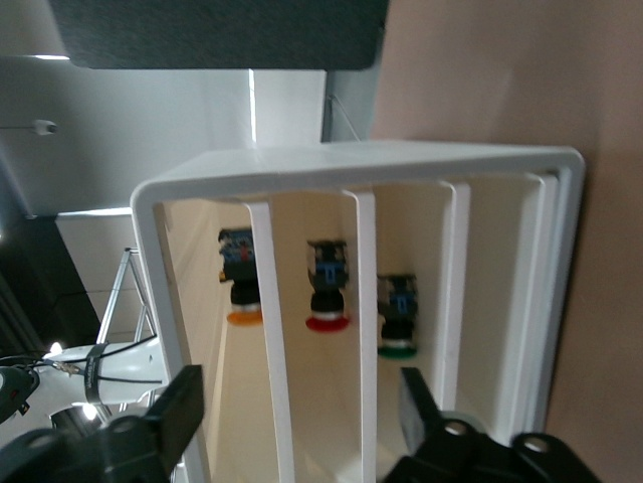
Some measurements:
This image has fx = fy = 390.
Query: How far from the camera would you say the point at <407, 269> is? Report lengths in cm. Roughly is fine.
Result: The camera is 37 centimetres from the point at <407, 269>.
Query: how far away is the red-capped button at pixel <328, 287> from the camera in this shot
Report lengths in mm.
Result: Around 328 millimetres.
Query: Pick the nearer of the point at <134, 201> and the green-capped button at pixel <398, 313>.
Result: the point at <134, 201>
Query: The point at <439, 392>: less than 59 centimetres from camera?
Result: yes
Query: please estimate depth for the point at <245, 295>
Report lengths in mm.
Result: About 307 millimetres.
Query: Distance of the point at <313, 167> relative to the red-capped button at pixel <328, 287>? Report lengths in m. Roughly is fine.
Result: It's about 0.13 metres.
